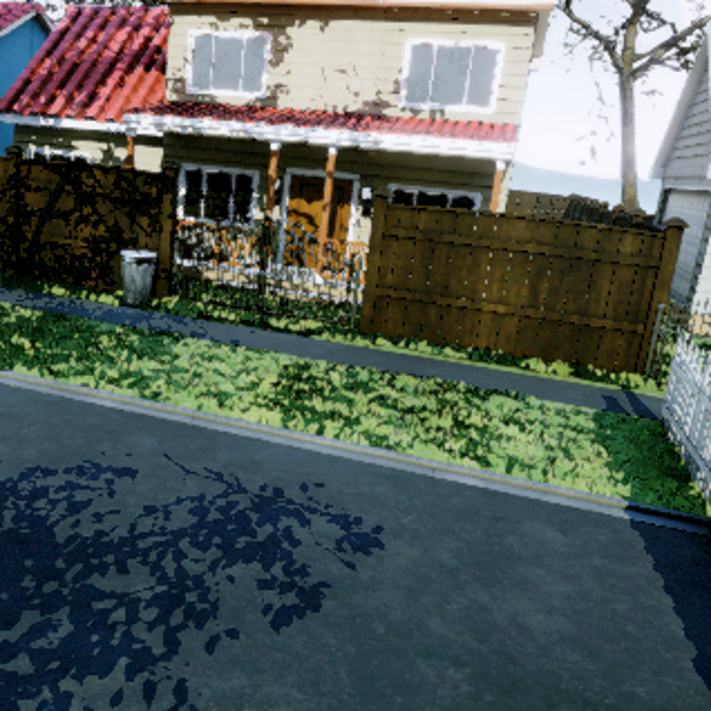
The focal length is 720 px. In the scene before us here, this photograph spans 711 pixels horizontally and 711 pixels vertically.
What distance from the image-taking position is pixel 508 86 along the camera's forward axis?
49.0 ft

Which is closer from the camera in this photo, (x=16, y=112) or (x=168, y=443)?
(x=168, y=443)

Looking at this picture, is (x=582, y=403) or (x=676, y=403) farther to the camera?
(x=582, y=403)

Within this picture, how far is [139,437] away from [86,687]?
3741mm

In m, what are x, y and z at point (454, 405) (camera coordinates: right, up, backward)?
(1.23, -0.63, -9.58)

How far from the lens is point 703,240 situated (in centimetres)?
1566

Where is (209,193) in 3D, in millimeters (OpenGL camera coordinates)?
(-3567, 3911, -16728)

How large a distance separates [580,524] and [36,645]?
4.92m

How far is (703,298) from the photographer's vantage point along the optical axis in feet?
51.1

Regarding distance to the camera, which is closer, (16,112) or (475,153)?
(475,153)

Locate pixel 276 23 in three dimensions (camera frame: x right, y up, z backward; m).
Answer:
(-1.81, 7.36, -15.48)

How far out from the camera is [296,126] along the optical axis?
45.6 feet

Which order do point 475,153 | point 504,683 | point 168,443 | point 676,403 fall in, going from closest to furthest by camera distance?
1. point 504,683
2. point 168,443
3. point 676,403
4. point 475,153

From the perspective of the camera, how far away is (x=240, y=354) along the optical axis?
35.3ft

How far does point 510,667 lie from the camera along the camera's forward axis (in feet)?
15.9

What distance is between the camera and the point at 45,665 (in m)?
4.12

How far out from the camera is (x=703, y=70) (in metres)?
18.0

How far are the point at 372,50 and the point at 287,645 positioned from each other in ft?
44.4

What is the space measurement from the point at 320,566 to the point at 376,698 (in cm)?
140

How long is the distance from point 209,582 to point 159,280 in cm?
889

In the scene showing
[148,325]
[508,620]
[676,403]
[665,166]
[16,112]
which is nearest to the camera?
[508,620]

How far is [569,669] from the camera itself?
16.2ft

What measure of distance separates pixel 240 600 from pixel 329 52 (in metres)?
13.3
